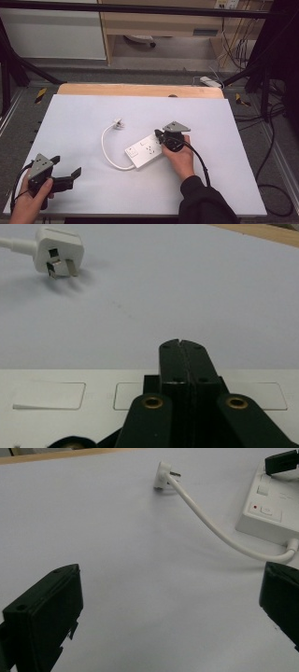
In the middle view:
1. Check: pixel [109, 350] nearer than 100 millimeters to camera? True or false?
False
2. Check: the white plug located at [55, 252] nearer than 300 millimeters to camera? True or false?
True
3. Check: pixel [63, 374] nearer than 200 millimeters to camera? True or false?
True
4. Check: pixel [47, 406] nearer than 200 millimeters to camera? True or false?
True
